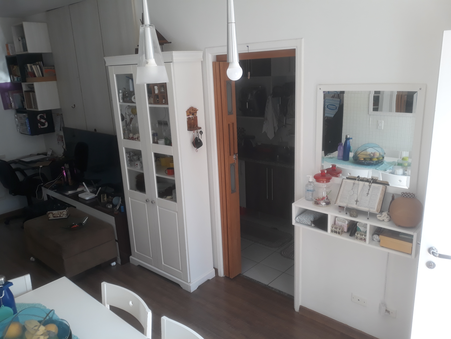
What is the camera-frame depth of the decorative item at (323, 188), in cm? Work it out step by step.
Opposite edges: (323, 169), (322, 206)
Actual span across the view ≈ 26.0 cm
Span in pixels = √((323 - 322)² + (206 - 169)²) = 37 px
Focal length ≈ 350 px
Distance from the camera = focal length · actual span / span in pixels = 350 · 26.0 / 37 = 245.9 cm
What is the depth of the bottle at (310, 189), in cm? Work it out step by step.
Opposite edges: (310, 175), (309, 200)
Actual span across the view ≈ 18.5 cm
Span in pixels = √((310 - 309)² + (200 - 175)²) = 25 px
Distance from the camera = focal length · actual span / span in pixels = 350 · 18.5 / 25 = 259.0 cm
